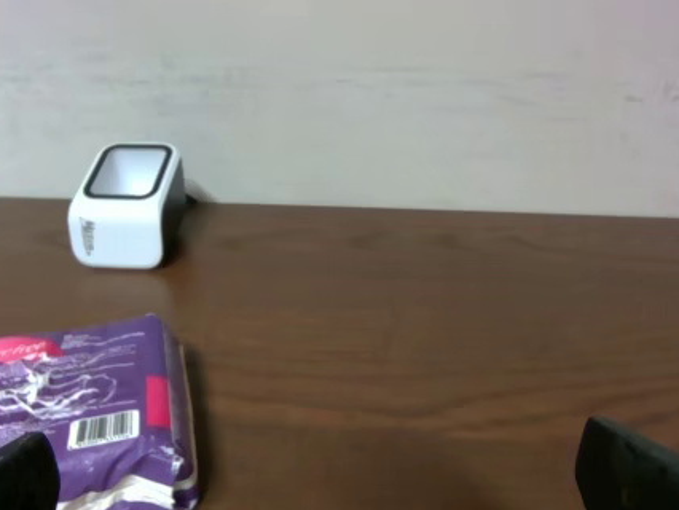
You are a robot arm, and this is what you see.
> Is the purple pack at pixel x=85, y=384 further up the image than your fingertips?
yes
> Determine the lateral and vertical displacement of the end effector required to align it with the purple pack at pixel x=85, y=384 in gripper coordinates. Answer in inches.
4.5 to the left, 3.4 down
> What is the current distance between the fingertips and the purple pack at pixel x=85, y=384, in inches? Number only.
8.2
